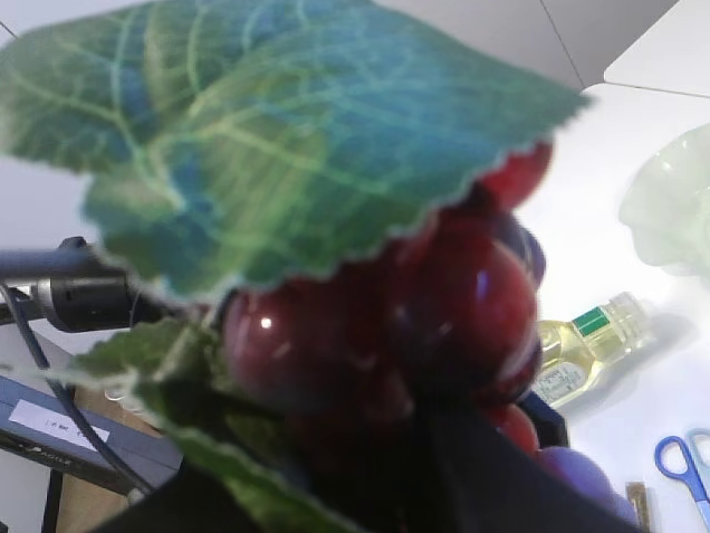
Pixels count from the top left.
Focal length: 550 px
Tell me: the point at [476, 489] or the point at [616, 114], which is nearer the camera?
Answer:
Checking the point at [476, 489] against the point at [616, 114], the one with less depth is the point at [476, 489].
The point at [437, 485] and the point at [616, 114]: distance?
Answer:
Taking depth into account, the point at [437, 485] and the point at [616, 114] are 32.7 inches apart.
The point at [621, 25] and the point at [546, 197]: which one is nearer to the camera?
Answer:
Of the point at [546, 197] and the point at [621, 25], the one nearer the lens is the point at [546, 197].
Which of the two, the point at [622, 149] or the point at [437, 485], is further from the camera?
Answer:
Of the two, the point at [622, 149] and the point at [437, 485], the farther is the point at [622, 149].
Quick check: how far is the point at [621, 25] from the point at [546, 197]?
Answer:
The 3D distance between the point at [621, 25] and the point at [546, 197] comes to 31.1 inches.
